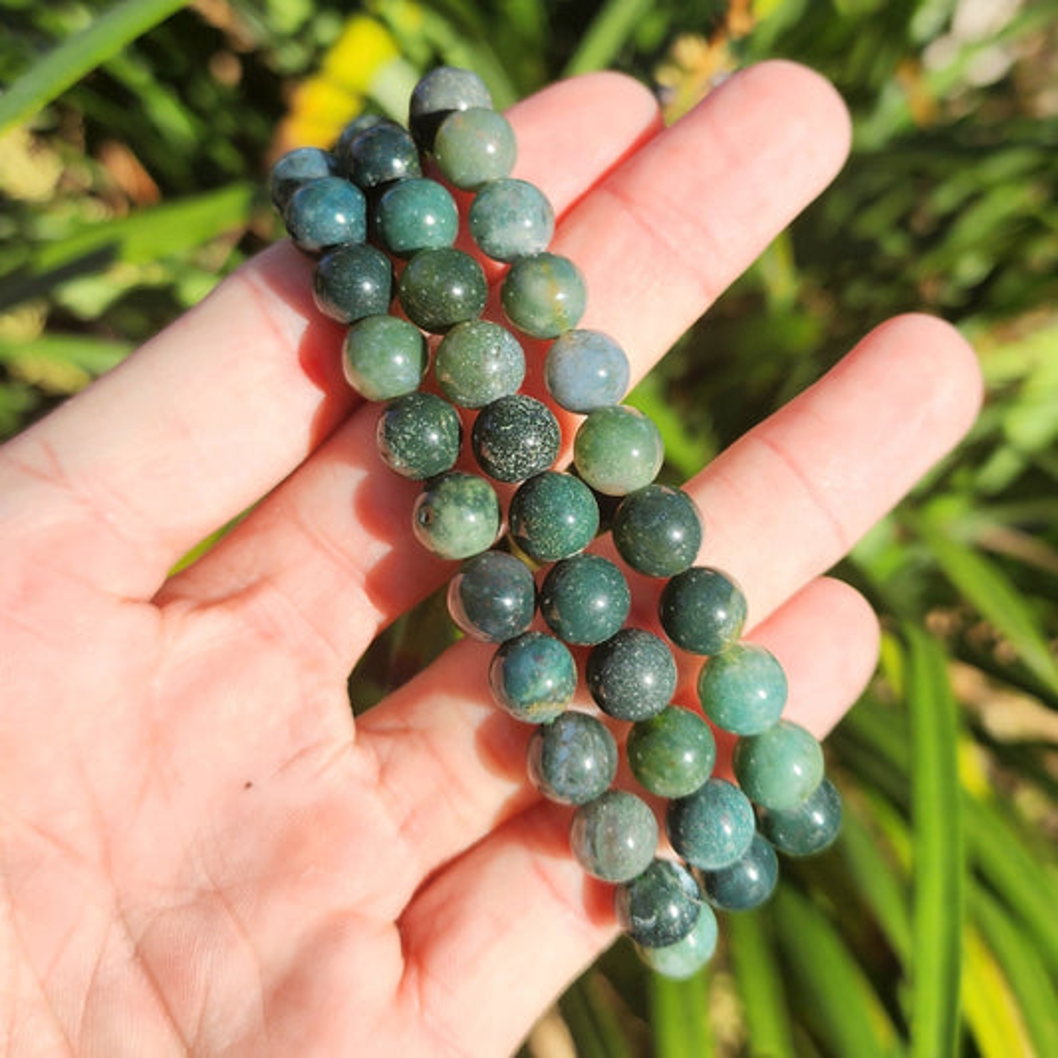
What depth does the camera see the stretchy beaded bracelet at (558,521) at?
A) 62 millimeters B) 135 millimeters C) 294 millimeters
B
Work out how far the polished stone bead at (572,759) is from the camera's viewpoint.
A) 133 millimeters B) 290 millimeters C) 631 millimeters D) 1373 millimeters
A
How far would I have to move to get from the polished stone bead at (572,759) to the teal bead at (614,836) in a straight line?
8 millimeters
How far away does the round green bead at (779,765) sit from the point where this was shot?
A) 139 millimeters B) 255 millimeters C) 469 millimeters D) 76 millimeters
A
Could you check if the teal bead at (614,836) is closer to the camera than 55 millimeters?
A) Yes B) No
B
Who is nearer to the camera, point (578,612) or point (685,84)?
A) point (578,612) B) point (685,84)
A
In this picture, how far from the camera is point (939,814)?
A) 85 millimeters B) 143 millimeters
B
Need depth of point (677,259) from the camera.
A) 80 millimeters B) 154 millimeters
B
